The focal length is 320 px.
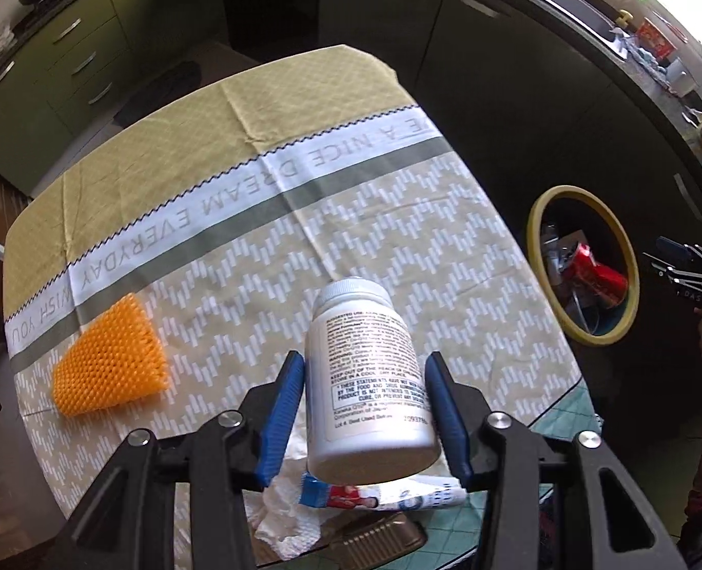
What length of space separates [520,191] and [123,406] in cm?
98.0

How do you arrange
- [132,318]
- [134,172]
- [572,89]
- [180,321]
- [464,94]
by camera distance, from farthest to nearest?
[464,94], [572,89], [134,172], [180,321], [132,318]

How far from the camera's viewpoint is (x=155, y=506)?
0.049 m

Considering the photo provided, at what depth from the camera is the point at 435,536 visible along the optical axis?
203 millimetres

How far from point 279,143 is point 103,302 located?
23.5 centimetres

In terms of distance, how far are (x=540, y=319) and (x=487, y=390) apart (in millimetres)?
87

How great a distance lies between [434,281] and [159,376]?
24.1 cm

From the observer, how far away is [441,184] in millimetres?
286

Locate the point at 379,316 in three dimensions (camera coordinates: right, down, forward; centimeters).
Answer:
(1.0, 1.2, 11.5)

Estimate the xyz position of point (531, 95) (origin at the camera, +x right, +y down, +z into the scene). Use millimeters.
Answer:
(403, -430, 532)

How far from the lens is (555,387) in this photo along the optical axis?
244 mm

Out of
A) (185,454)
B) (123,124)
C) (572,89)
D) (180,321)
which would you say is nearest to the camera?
(185,454)

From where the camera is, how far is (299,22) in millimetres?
798

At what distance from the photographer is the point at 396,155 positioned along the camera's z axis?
0.956ft

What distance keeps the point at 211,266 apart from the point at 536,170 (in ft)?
2.637

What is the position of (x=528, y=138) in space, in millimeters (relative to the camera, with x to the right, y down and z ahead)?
(440, -366, 634)

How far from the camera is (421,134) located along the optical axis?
11.85 inches

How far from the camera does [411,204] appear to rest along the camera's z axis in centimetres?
27.8

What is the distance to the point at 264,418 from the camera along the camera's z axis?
77mm

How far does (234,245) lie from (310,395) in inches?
7.53

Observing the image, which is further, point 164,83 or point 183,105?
point 164,83

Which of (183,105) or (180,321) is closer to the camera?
(180,321)

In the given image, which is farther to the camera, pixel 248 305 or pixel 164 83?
pixel 164 83
